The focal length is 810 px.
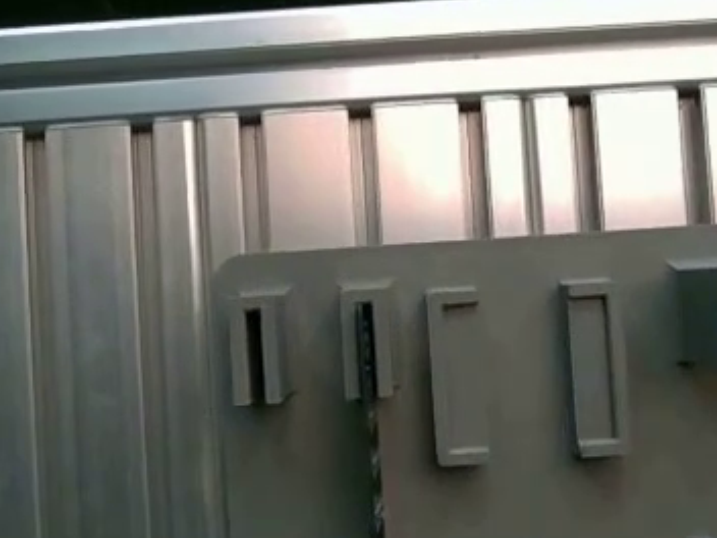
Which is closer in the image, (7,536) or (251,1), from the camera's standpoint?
(7,536)

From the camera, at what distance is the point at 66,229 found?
29.3cm

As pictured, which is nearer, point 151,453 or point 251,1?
point 151,453

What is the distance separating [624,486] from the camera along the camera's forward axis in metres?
0.28

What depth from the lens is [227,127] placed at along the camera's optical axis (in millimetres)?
291

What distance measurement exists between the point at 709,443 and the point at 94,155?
0.24 m

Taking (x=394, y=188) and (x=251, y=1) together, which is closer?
(x=394, y=188)

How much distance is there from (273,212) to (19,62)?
10.8 centimetres

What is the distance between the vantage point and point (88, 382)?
291 millimetres

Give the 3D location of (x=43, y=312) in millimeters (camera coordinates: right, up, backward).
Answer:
(-113, -16, -293)

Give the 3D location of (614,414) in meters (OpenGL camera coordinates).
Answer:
(0.086, -0.049, -0.269)

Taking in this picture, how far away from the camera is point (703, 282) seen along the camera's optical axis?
25.6cm

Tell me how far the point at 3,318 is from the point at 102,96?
0.09m

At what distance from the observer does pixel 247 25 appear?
29.1 cm

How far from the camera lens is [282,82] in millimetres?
290

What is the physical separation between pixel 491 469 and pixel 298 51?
0.16m

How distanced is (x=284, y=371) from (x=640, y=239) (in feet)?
0.43

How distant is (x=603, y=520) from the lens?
0.28 meters

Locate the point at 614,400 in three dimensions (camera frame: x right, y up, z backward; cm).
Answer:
(8.6, -4.4, -26.9)

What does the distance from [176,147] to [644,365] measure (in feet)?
0.60

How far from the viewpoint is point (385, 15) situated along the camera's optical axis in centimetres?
28.9
